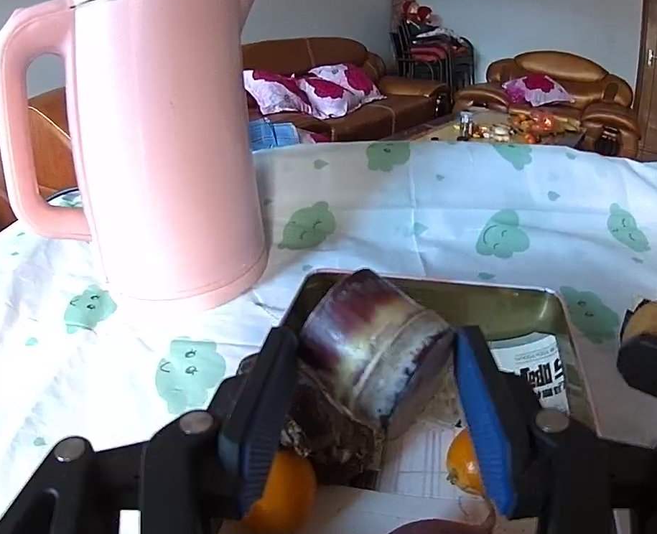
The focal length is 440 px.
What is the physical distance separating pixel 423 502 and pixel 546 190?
1.112ft

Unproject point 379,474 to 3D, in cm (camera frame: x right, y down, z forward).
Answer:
(2.1, 9.6, 18.5)

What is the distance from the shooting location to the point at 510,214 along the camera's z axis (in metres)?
0.385

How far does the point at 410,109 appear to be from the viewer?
287.7 cm

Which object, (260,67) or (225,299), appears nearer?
(225,299)

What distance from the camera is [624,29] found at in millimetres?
2910

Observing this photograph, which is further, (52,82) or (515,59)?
(515,59)

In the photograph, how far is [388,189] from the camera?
0.402 metres

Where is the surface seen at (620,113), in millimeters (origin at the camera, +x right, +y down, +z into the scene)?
(2239, -1160, 2692)

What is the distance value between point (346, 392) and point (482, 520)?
10.7 centimetres

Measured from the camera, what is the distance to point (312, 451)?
0.550 ft

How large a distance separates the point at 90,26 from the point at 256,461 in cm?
25.6

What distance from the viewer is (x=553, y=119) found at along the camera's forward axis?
6.235 feet

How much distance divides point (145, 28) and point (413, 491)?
0.916 ft

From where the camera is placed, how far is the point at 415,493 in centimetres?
17.4

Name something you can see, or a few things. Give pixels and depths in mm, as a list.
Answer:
- purple sugarcane chunk (377, 357): 107 mm
- dark chunk (330, 425): 163 mm
- pink kettle (158, 138): 247 mm
- metal tray (524, 303): 233 mm

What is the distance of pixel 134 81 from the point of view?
0.226 m

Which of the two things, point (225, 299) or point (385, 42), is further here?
point (385, 42)
